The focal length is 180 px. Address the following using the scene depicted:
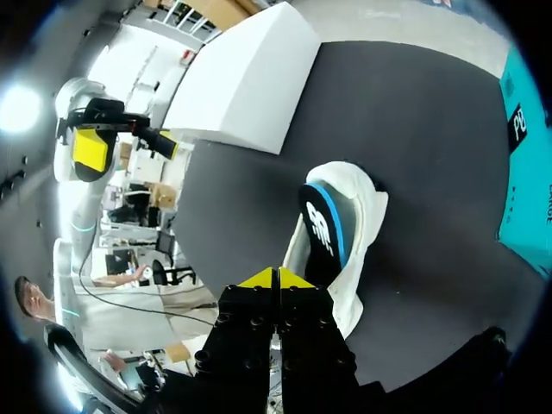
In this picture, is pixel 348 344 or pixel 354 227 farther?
pixel 348 344

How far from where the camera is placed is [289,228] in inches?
12.26

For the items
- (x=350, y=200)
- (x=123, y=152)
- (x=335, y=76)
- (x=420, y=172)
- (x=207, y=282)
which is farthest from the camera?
(x=123, y=152)

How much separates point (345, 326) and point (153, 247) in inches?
87.13

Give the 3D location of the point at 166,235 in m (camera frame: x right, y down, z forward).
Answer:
(-1.148, 0.334, 1.616)

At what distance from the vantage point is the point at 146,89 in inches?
90.41

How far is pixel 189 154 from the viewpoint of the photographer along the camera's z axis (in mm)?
2477

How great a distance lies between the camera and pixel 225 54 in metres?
0.27

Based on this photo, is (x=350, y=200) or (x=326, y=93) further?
(x=326, y=93)

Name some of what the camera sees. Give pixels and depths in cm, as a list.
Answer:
- shoe [336,234]: 15.3 cm

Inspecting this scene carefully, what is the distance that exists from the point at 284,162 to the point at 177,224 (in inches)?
20.01

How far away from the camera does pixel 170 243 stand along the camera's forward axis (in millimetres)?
1644

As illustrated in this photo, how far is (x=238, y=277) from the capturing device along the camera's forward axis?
38.2 cm

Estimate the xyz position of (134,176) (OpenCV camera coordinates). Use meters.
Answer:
(-2.648, -0.502, 2.593)

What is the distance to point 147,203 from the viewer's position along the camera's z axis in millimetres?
3310

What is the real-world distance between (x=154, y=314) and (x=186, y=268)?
4.184 ft

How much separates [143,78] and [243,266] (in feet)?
13.58

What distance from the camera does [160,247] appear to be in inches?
64.30
